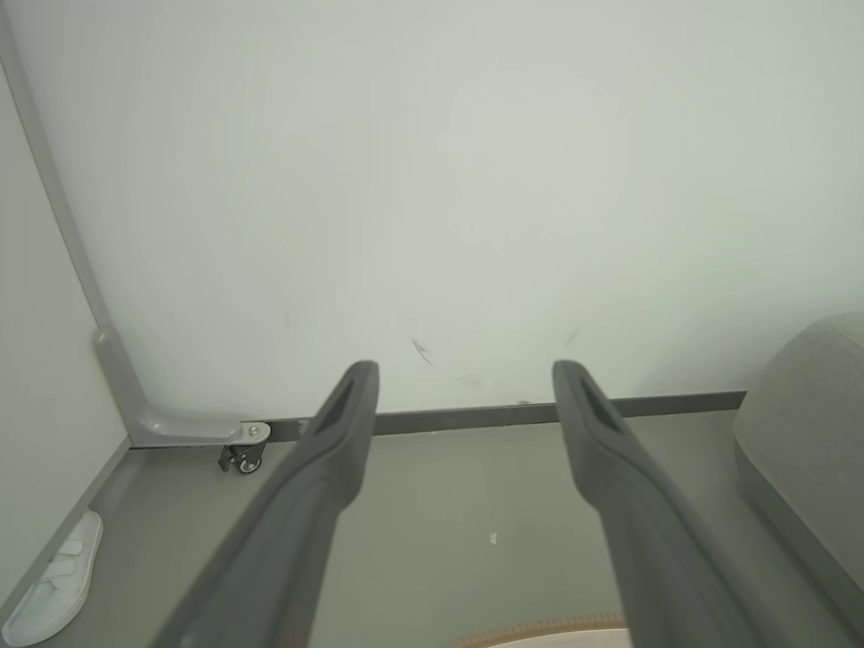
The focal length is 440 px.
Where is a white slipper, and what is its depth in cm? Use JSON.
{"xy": [49, 606], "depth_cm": 47.9}
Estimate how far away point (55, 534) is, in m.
0.503
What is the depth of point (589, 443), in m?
0.080
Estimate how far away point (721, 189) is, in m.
0.663
